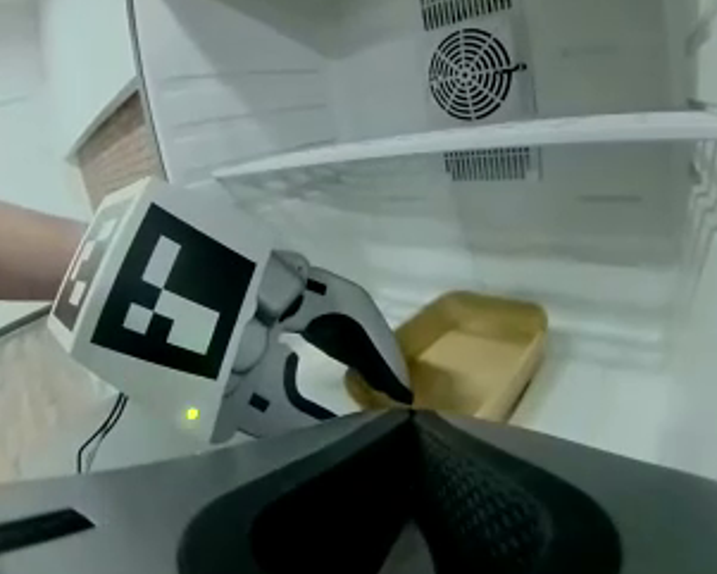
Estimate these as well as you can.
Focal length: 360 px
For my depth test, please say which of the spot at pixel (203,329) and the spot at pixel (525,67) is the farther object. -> The spot at pixel (525,67) is further away.
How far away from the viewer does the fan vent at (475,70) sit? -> Approximately 0.263 meters.
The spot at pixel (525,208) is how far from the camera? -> About 0.300 meters.
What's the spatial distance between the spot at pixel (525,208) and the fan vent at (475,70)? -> I get 0.134 meters.
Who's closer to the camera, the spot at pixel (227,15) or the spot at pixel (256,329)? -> the spot at pixel (256,329)
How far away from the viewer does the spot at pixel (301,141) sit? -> Close to 0.372 meters.
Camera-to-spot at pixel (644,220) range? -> Roughly 0.230 meters from the viewpoint.
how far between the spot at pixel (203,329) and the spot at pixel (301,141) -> approx 0.285 meters
